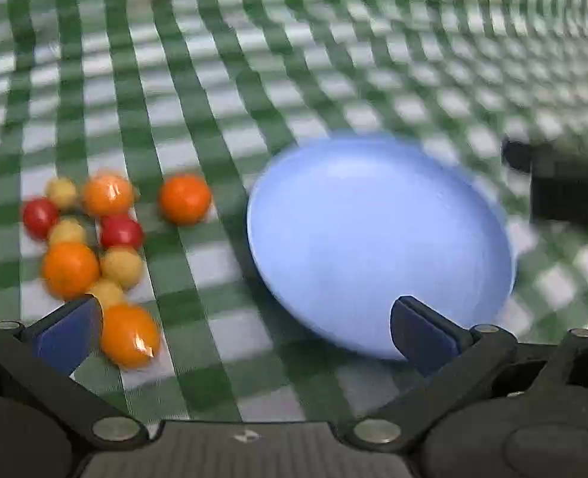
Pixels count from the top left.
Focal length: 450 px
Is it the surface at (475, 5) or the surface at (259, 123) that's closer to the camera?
In the comparison between the surface at (475, 5) and the surface at (259, 123), the closer to the camera is the surface at (259, 123).
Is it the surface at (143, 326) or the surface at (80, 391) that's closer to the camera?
In the comparison between the surface at (143, 326) and the surface at (80, 391), the closer to the camera is the surface at (80, 391).
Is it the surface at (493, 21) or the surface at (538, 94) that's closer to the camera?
In the comparison between the surface at (493, 21) and the surface at (538, 94), the closer to the camera is the surface at (538, 94).
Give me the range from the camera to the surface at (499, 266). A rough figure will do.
From where the picture was taken, the surface at (499, 266) is about 31 centimetres away.
